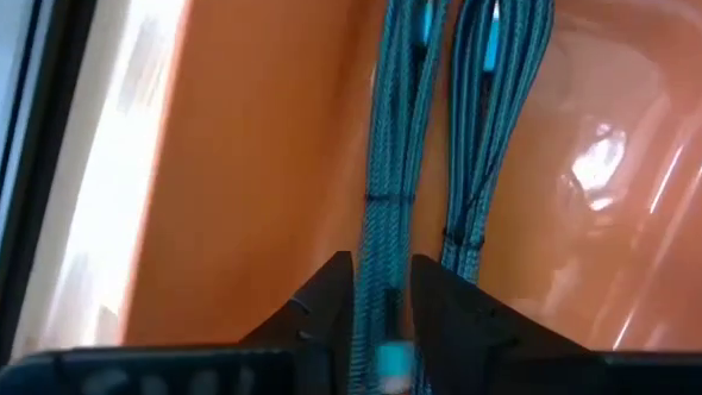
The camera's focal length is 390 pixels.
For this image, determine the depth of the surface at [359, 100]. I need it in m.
0.144
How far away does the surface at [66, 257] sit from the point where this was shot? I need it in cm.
22.2
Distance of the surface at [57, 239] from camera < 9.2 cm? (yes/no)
no
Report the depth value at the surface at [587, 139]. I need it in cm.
12.4
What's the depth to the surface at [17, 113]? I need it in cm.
19.9
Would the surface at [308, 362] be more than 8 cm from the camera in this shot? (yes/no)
no
